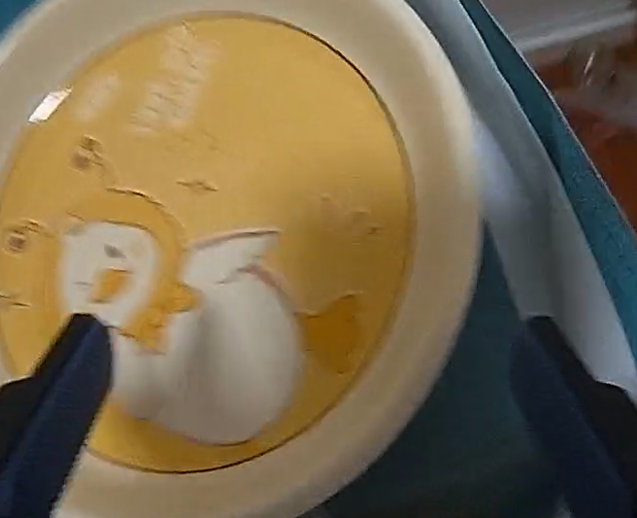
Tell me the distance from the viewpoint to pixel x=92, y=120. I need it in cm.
21.0 cm.

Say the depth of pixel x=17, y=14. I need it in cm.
25.5 cm.

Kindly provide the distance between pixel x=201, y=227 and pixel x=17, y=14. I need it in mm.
170 mm.

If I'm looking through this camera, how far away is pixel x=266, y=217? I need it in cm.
18.7 cm.

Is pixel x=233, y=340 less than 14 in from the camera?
Yes.

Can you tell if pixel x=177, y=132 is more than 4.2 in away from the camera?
Yes.

